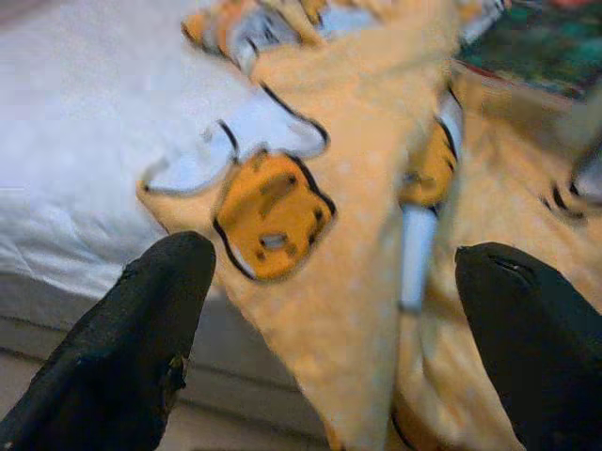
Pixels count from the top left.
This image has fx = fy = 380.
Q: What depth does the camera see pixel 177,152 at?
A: 19.0 inches
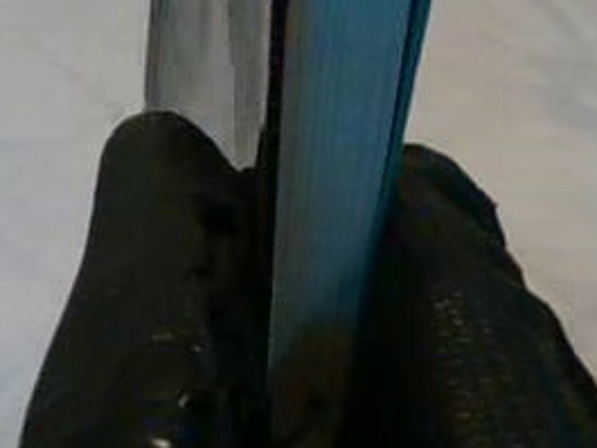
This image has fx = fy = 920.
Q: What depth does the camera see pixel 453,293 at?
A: 2.7 inches
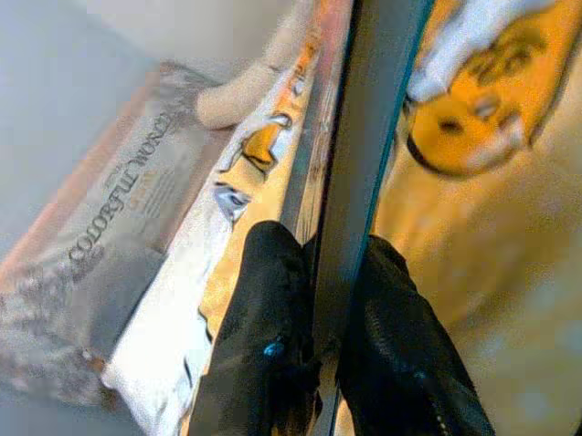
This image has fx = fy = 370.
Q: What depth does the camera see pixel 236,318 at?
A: 2.5 inches
